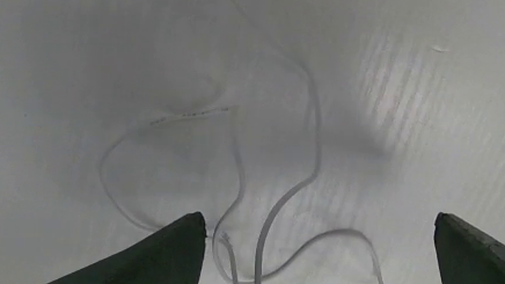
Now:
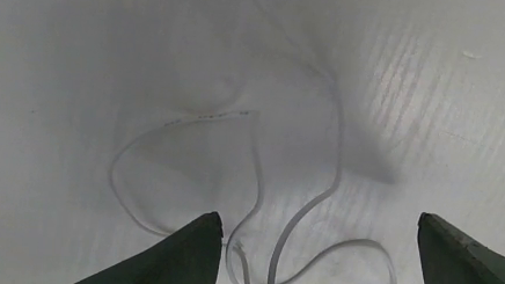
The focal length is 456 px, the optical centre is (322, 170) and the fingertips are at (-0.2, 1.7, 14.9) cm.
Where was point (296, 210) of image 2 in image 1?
[279, 202]
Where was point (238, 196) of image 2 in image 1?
[221, 190]
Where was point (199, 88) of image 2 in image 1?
[183, 87]
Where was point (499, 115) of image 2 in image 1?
[469, 105]
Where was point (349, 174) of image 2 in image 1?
[328, 165]
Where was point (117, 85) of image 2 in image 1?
[104, 87]
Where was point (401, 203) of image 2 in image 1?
[381, 192]
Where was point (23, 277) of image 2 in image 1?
[19, 273]
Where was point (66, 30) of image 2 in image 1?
[54, 36]
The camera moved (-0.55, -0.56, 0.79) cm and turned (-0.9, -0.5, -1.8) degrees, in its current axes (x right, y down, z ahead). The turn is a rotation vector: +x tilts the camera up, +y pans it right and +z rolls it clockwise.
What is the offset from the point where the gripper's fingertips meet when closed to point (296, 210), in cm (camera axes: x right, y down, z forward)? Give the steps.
Same point in image 1: (279, 202)
Lens distortion: small
Corrected for the turn = (279, 202) rotated by (0.9, 0.5, 1.8) degrees = (282, 193)
Parallax in y = 193 - 210 = -17 px
Pixels from centre = 193 - 170 = 23 px
Depth = (focal length × move down - pixels from centre × move ahead) / parallax = (456 × (-0.56) - 23 × 0.79) / (-17) = (-255.36 - 18.17) / (-17) = -273.53 / (-17) = 16.1 cm
Right of the camera = (x - centre x) × depth / focal length = (296 - 322) × 16.1 / 456 = -0.9 cm
Down from the camera = (y - centre y) × depth / focal length = (210 - 170) × 16.1 / 456 = 1.4 cm
From the fingertips = (right, down, depth) - fingertips = (-0.9, 1.4, 16.1) - (-0.2, 1.7, 14.9) = (-0.7, -0.3, 1.2) cm
Would the fingertips close on that exact spot? maybe
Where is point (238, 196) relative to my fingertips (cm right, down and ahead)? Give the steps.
Same point in image 1: (221, 190)
Lens distortion: small
Corrected for the turn = (221, 190) rotated by (0.9, 0.5, 1.8) degrees = (225, 180)
Parallax in y = 180 - 196 = -16 px
Pixels from centre = 180 - 170 = 10 px
Depth = (focal length × move down - pixels from centre × move ahead) / parallax = (456 × (-0.56) - 10 × 0.79) / (-16) = (-255.36 - 7.9) / (-16) = -263.26 / (-16) = 16.5 cm
Right of the camera = (x - centre x) × depth / focal length = (238 - 322) × 16.5 / 456 = -3.0 cm
Down from the camera = (y - centre y) × depth / focal length = (196 - 170) × 16.5 / 456 = 0.9 cm
From the fingertips = (right, down, depth) - fingertips = (-3.0, 0.9, 16.5) - (-0.2, 1.7, 14.9) = (-2.8, -0.8, 1.6) cm
Would the fingertips close on that exact spot? no
